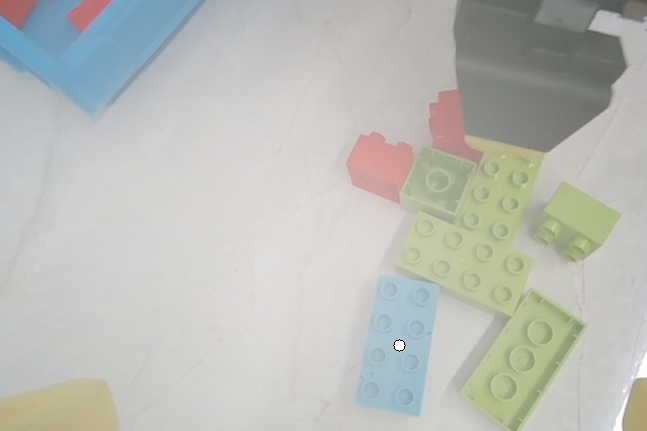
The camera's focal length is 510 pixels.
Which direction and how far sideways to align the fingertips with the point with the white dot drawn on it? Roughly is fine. 16 mm right, roughly.
